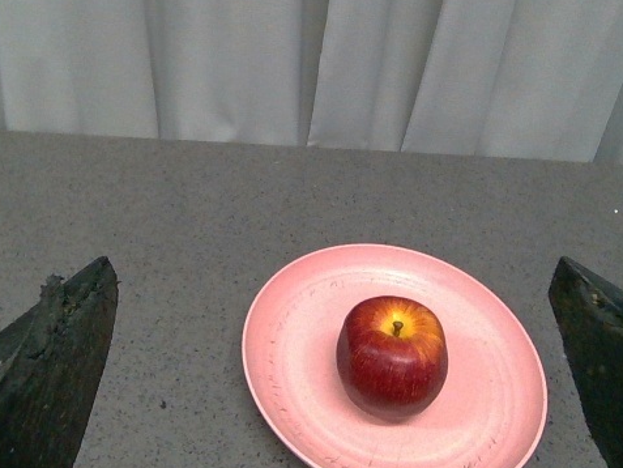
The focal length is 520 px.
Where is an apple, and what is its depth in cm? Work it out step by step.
Position in the image: (392, 357)
Endpoints: (391, 296), (391, 418)
Size in the image = 418 - 296 = 122 px
True size ≈ 8.2 cm
Depth = focal length · true size / size in the image = 520 · 8.2 / 122 = 35.0 cm
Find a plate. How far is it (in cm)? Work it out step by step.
Position in the image: (294, 379)
Endpoints: (243, 364), (541, 364)
Size in the image = 541 - 243 = 298 px
True size ≈ 22.6 cm
Depth = focal length · true size / size in the image = 520 · 22.6 / 298 = 39.4 cm
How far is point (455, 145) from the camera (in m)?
0.702
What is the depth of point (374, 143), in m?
0.712
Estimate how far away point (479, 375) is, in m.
0.406
